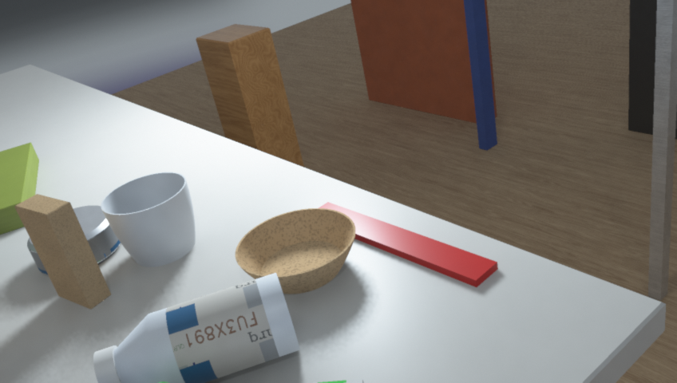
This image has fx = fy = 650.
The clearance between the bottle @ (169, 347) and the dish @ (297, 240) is 1.3 centimeters.
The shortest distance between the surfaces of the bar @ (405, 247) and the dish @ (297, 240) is 1.7 centimeters.
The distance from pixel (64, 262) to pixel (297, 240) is 19.9 centimeters.
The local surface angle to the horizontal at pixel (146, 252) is 77°.
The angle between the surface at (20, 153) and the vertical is 90°.
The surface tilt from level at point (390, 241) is 0°.
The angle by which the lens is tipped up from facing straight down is 63°.
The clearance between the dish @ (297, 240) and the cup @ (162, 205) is 7.2 centimeters.
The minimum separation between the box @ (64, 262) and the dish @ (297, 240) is 12.5 centimeters.
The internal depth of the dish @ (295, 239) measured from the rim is 2.5 centimeters.
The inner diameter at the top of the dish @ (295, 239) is 9.9 centimeters.
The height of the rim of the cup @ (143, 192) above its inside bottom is 5.7 centimeters.
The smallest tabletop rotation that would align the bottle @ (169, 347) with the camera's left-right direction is 16°.
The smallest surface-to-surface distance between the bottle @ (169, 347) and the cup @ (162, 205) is 13.2 centimeters.
